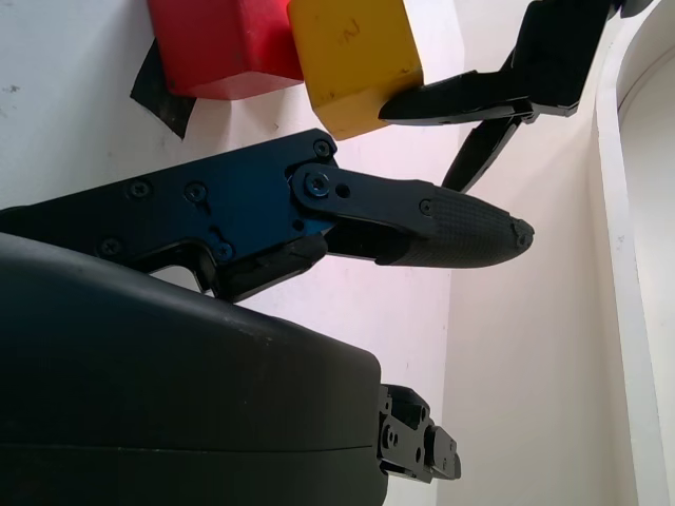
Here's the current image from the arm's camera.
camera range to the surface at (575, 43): 16.4 centimetres.
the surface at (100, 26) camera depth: 15.0 centimetres.
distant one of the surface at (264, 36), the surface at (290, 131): The surface at (290, 131).
